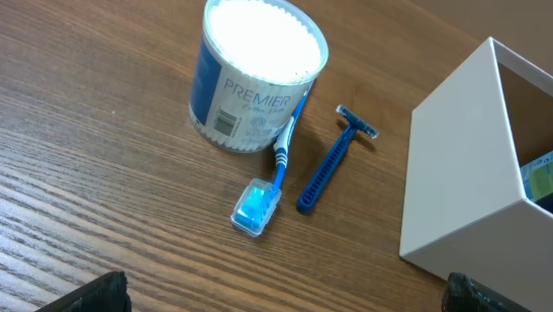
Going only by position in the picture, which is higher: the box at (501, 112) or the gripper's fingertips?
In the picture, the box at (501, 112) appears higher than the gripper's fingertips.
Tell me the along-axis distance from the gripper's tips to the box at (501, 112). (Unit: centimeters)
About 14.4 cm.
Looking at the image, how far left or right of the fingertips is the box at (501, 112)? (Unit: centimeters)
Something like 14.4 cm right.
